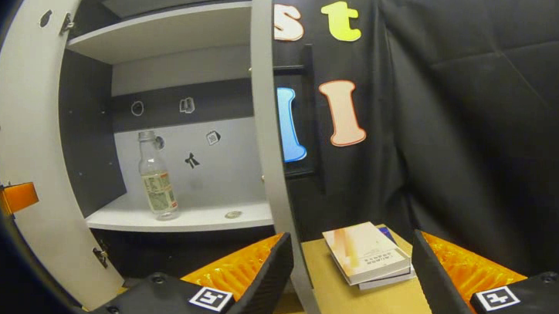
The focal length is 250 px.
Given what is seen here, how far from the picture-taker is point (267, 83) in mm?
155

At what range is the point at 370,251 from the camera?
0.580 m

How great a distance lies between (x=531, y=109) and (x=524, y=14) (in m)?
0.332

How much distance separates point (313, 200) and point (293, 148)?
0.250 m

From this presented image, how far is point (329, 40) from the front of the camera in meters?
0.945

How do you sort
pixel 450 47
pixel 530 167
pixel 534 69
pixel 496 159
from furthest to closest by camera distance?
1. pixel 450 47
2. pixel 496 159
3. pixel 530 167
4. pixel 534 69

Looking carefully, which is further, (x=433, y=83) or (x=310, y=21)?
(x=310, y=21)

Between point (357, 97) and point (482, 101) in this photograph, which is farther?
point (357, 97)

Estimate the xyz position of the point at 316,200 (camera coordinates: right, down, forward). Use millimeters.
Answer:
(137, 193, 938)

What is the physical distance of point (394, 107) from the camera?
0.978m

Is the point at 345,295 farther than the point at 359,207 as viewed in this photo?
No

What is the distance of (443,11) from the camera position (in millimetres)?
591

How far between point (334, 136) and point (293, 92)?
0.259 meters

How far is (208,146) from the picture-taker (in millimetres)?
608

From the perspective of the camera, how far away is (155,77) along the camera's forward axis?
567 millimetres

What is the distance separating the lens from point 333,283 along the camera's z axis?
0.642 m

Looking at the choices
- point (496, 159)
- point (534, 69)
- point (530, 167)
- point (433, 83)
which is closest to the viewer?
point (534, 69)

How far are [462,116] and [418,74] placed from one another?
300 mm

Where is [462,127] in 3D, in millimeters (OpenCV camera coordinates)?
(609, -103, 649)

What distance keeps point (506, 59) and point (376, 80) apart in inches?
24.38

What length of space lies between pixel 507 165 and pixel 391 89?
2.149ft

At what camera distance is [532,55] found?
32.4cm

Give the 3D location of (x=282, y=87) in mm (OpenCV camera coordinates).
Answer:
(5, -291, 881)
